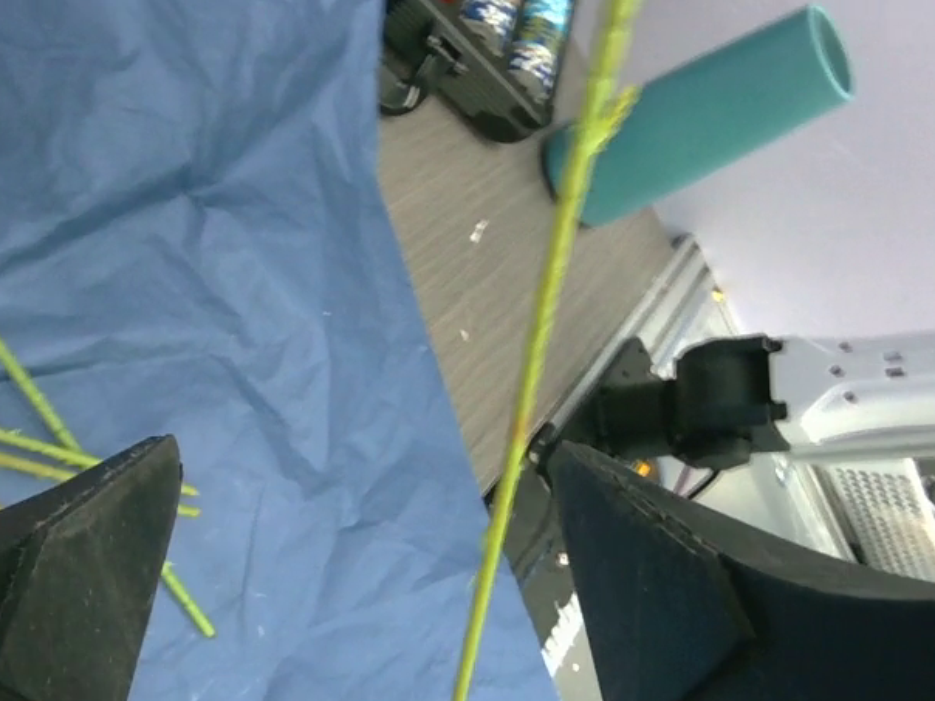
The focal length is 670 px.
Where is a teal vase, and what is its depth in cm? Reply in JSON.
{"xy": [756, 87], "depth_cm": 46.8}
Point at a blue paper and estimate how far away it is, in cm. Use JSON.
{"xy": [150, 157], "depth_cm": 32.6}
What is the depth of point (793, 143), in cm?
65.3
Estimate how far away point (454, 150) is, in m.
0.520
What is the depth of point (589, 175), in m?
0.567
